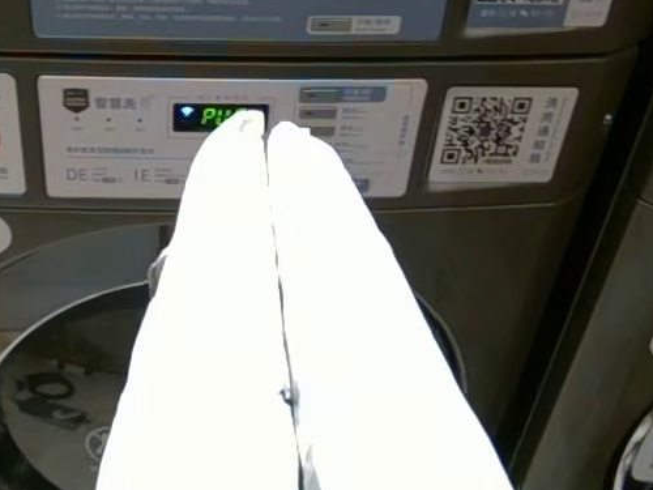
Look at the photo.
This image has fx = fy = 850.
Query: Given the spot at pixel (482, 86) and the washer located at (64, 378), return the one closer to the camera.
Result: spot at pixel (482, 86)
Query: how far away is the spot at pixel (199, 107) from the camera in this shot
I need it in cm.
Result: 61.2
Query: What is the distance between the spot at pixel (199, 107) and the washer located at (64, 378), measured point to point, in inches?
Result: 13.1
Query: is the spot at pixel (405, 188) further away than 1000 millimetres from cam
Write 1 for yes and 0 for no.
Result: 0
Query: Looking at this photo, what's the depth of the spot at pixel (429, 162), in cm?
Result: 68.6
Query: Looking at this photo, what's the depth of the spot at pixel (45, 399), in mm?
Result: 810
